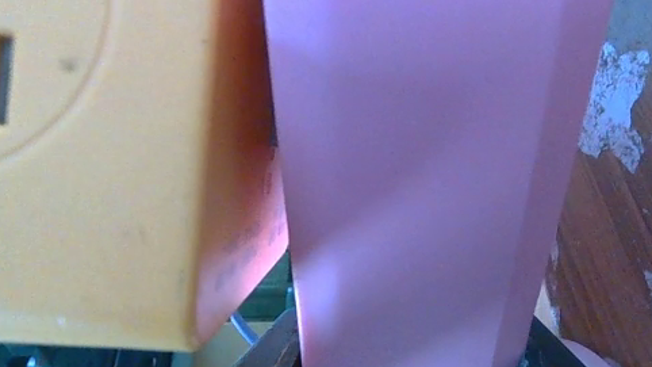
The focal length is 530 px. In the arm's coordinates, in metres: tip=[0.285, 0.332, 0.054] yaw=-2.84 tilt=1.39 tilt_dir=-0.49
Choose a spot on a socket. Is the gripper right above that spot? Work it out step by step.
Socket: pixel (121, 138)
Spot straight below the gripper: (642, 331)
Gap right in the image: about 0.052 m, after correcting for the viewing angle (in raw pixels, the point is left of the landing spot)
Gap up in the image: about 0.017 m
Image right, in the arm's axes = (cos(yaw), sin(yaw)) = (cos(-2.84), sin(-2.84)) = (-0.955, -0.297)
Image up, in the arm's axes = (-sin(yaw), cos(yaw)) = (0.297, -0.955)
Move = gap right * image right + gap up * image up = 0.052 * (-0.955, -0.297) + 0.017 * (0.297, -0.955) = (-0.045, -0.032) m
Goal = tip + move = (0.285, 0.332) + (-0.045, -0.032) = (0.240, 0.300) m
Length of the move = sqrt((-0.045)^2 + (-0.032)^2) = 0.055 m
Lined up (within 0.02 m)? 0.055 >= 0.02, so no
